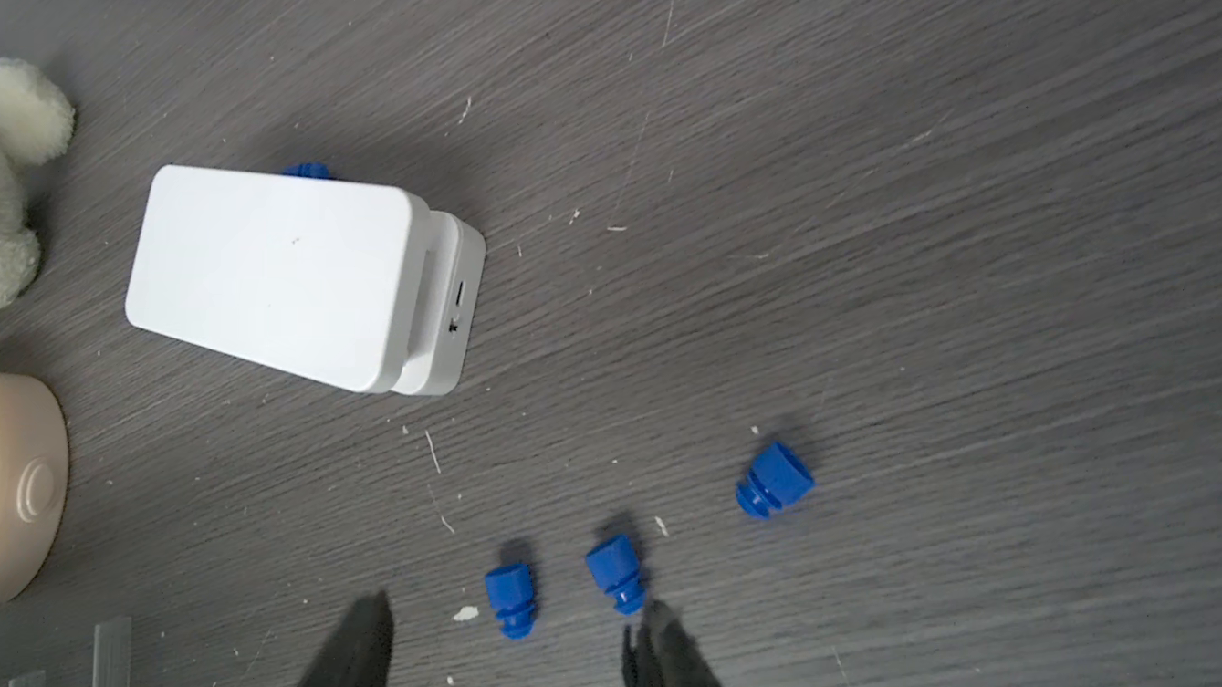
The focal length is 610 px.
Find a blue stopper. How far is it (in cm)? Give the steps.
Location: (781, 483)
Opposite edges: (742, 509), (798, 460)
Apparent size = √((798 − 742)² + (509 − 460)²) = 74 px
Real size ≈ 2.2 cm
Depth = focal length × real size / apparent size = 610 × 2.2 / 74 = 18.1 cm
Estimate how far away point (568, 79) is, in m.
0.254
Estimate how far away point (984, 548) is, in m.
0.168
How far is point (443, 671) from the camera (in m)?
0.235
